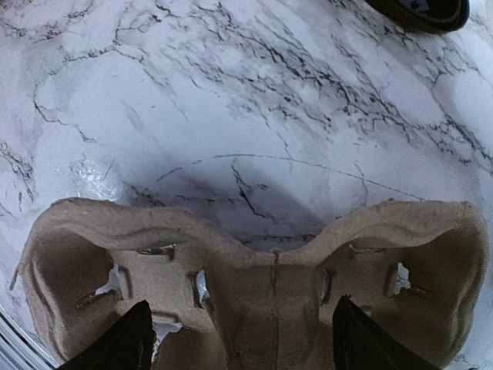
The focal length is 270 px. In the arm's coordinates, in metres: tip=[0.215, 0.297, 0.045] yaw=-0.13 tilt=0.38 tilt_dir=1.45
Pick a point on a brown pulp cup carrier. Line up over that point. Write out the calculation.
Brown pulp cup carrier: pixel (264, 317)
Where the gripper would land: (243, 317)
Error right in the image ≈ 0.007 m
Error up in the image ≈ 0.005 m
Image right, in the arm's axes = (cos(yaw), sin(yaw)) = (cos(-0.13), sin(-0.13)) = (0.992, -0.130)
Image up, in the arm's axes = (-sin(yaw), cos(yaw)) = (0.130, 0.992)
Move = error right · image right + error up · image up = 0.007 · (0.992, -0.130) + 0.005 · (0.130, 0.992) = (0.008, 0.004) m
New position = tip + move = (0.215, 0.297) + (0.008, 0.004) = (0.223, 0.301) m
Distance to move = √(0.008² + 0.004²) = 0.009 m
Lined up before the move (within 0.02 m)? 0.009 < 0.02, so yes
